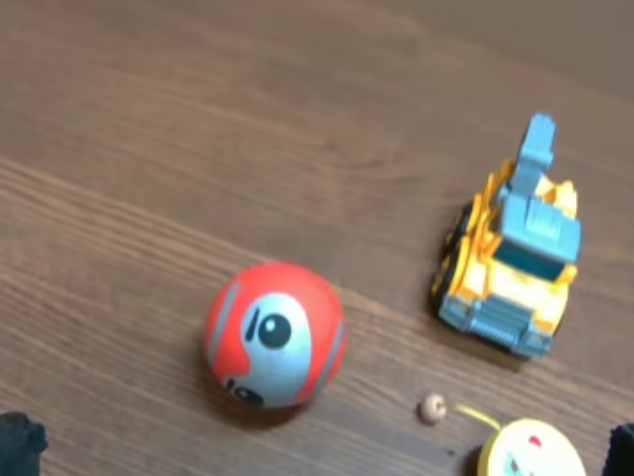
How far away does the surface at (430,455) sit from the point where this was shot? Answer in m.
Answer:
0.253 meters
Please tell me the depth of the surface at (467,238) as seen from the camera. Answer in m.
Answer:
0.303 meters
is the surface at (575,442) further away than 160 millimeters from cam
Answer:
yes
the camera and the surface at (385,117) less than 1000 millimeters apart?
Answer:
yes
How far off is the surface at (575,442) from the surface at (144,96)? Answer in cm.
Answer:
32.8 centimeters
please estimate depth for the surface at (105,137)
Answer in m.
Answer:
0.353 meters
